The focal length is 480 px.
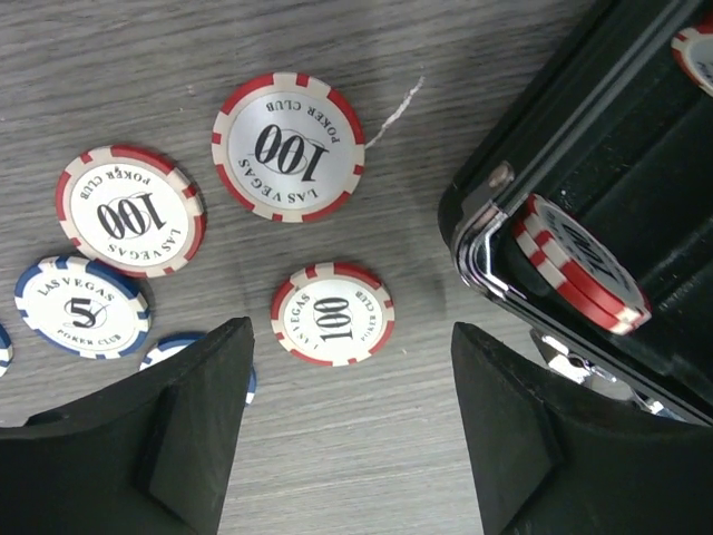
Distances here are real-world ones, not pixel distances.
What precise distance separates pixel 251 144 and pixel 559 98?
74 mm

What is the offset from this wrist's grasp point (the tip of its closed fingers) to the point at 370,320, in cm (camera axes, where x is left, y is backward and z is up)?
(-0.7, -0.8, 0.2)

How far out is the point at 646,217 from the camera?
0.415 ft

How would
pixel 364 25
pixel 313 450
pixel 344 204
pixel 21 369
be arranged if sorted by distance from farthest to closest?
1. pixel 313 450
2. pixel 21 369
3. pixel 344 204
4. pixel 364 25

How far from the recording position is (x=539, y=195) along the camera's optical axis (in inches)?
4.85

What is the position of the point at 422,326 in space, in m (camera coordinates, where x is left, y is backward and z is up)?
(-0.022, -0.163, -0.020)

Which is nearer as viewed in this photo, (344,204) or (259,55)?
(259,55)

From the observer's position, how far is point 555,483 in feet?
0.23

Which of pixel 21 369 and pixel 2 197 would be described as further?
pixel 21 369

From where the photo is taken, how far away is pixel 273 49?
0.380 ft

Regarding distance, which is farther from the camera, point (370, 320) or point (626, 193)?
point (370, 320)

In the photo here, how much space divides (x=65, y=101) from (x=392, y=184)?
87 mm

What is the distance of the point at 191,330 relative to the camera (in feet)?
0.53

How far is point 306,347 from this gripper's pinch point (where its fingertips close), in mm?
21

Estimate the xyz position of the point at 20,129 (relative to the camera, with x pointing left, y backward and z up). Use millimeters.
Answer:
(87, -124, 36)

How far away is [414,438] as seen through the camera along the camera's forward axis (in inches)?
7.59

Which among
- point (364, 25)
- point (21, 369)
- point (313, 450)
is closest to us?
point (364, 25)

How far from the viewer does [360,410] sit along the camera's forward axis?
0.601ft

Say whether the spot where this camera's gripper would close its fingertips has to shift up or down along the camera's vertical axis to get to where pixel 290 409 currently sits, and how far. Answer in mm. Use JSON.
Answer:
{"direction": "down", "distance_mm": 35}

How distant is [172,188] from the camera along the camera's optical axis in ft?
0.43

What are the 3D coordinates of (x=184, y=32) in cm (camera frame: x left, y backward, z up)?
(4.1, -11.3, 5.5)

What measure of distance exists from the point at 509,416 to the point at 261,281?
0.284 feet

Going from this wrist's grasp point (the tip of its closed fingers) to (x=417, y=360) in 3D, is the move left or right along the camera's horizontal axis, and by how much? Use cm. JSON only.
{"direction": "right", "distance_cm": 2.4}

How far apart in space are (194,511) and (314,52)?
106 millimetres

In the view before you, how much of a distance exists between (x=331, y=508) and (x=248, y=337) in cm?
11.6

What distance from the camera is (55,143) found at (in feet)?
0.41
